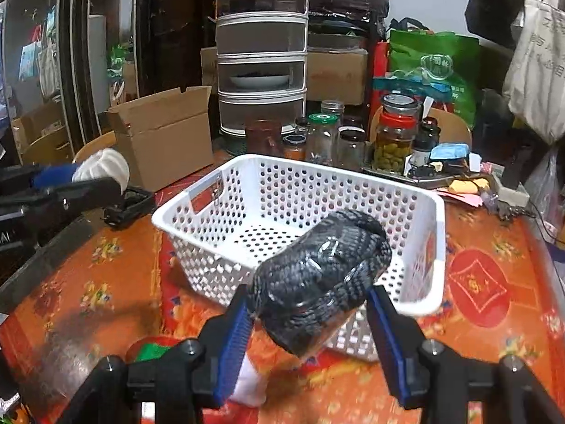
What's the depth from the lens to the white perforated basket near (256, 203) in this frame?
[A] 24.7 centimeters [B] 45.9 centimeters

B

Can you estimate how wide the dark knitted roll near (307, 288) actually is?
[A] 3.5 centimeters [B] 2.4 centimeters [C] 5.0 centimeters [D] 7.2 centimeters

A

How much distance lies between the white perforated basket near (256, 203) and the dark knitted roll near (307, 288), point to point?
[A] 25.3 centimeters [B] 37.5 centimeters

B

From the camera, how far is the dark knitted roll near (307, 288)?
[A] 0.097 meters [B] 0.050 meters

A

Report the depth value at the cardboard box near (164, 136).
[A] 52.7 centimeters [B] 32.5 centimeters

A

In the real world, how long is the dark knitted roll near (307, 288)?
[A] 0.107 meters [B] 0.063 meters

B

